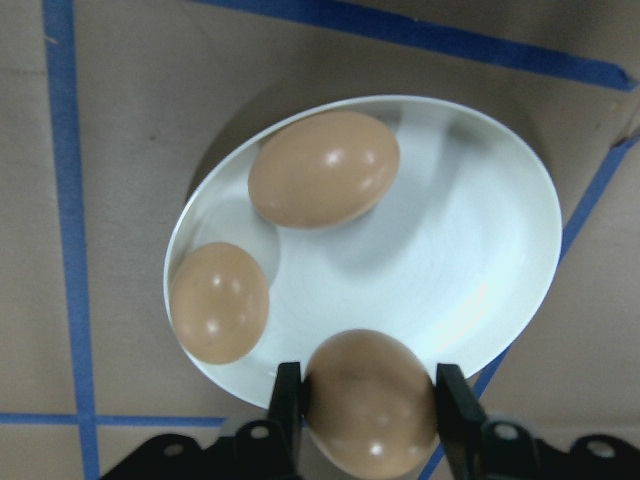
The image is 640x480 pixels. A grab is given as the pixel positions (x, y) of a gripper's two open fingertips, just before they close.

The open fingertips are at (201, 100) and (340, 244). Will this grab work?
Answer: Yes

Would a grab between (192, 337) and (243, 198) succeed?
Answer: No

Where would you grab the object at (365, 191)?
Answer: [[335, 46], [343, 241]]

